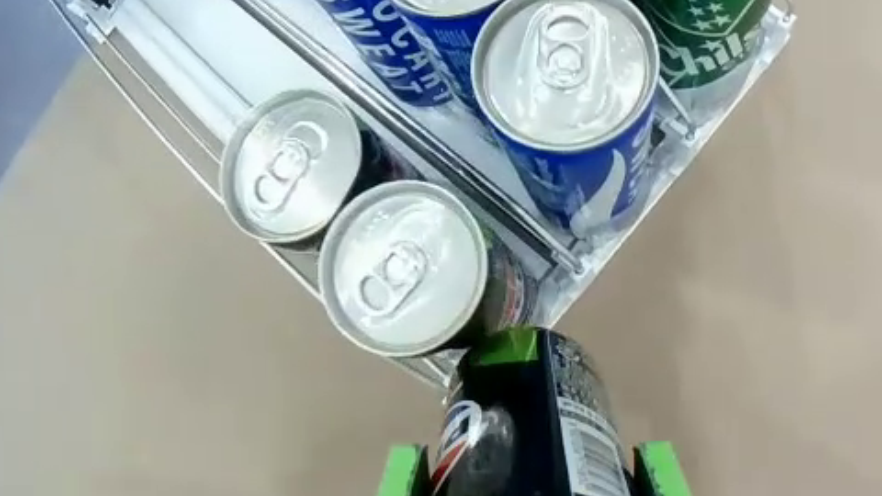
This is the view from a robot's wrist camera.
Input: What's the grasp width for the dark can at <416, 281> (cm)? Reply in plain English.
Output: 5.4 centimeters, roughly.
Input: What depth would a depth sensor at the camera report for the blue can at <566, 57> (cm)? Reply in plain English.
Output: Estimated at 17.5 centimeters.
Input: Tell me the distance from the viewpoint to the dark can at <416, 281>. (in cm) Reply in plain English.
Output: 19.1 centimeters from the camera.
